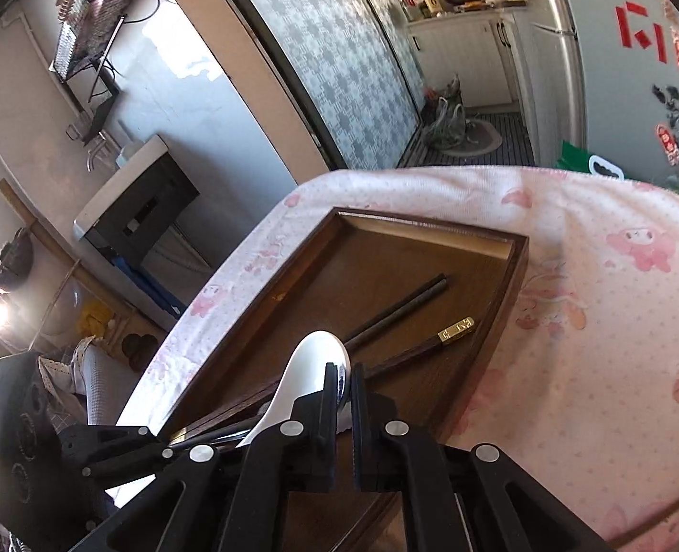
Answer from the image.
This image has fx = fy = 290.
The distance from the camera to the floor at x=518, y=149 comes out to 1.183 m.
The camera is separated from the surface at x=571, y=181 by 0.201 m.
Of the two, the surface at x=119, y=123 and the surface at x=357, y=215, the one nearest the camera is the surface at x=357, y=215.
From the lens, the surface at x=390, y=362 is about 0.165 m away.
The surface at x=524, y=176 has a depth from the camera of 0.227 m.
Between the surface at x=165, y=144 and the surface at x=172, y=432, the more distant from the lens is the surface at x=165, y=144.
